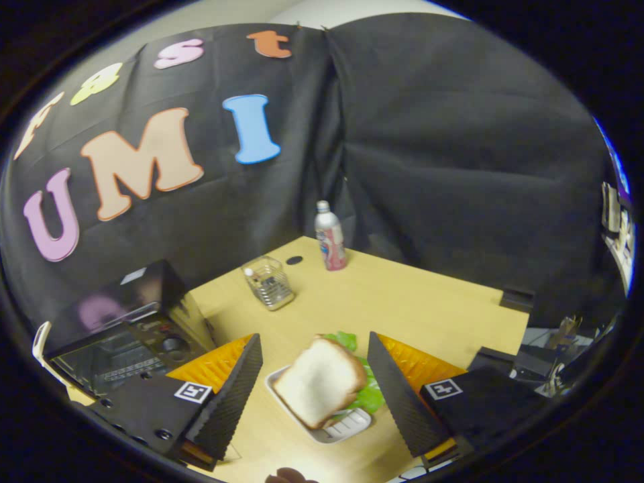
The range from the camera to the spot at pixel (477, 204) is 60.7 centimetres.
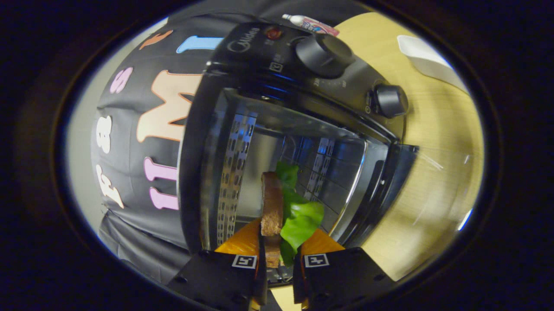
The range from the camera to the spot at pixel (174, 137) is 44.1 centimetres.
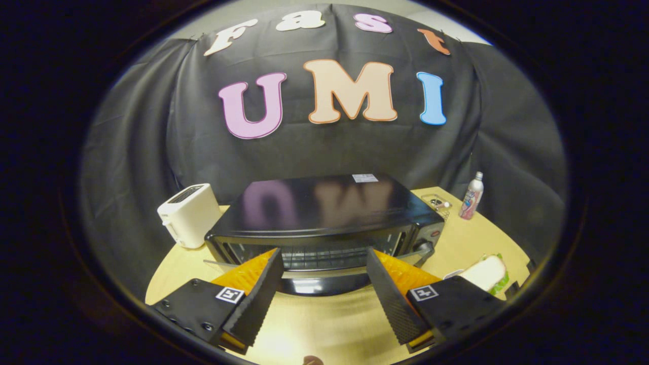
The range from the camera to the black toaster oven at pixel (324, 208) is 26.2 centimetres.
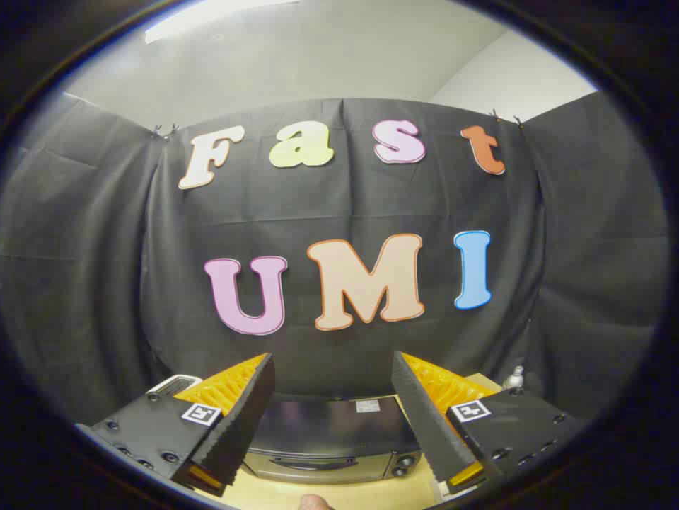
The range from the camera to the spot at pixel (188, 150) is 70.3 centimetres.
